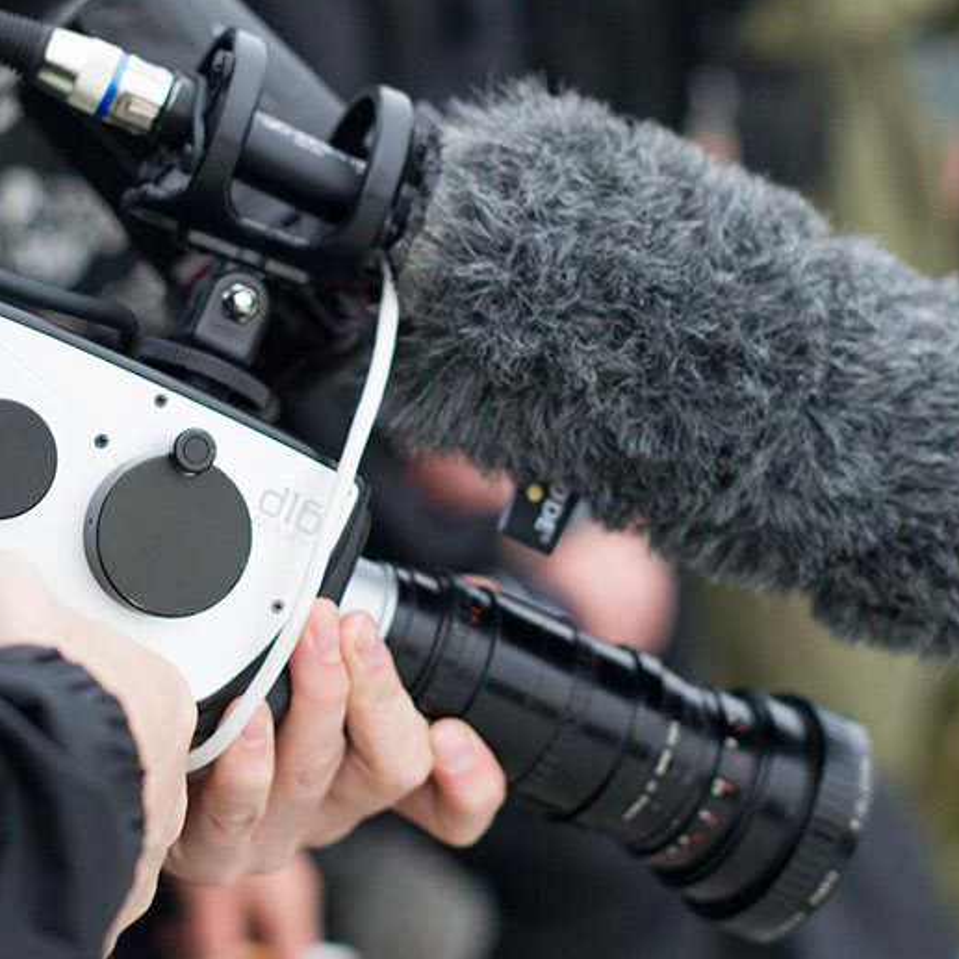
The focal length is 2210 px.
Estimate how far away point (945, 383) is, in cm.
52.8
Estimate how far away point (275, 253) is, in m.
0.532
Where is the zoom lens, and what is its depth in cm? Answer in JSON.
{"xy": [637, 744], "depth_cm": 56.9}
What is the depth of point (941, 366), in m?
0.529
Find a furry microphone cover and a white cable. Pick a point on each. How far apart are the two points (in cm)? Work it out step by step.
Furry microphone cover: at (752, 377), depth ≈ 52.1 cm
White cable: at (327, 529), depth ≈ 51.5 cm
Difference across the image ≈ 10.6 cm
Depth difference = 52.1 - 51.5 = 0.6 cm
Distance = √(difference across the image² + depth difference²) = √(10.6² + 0.6²) = 10.6 cm
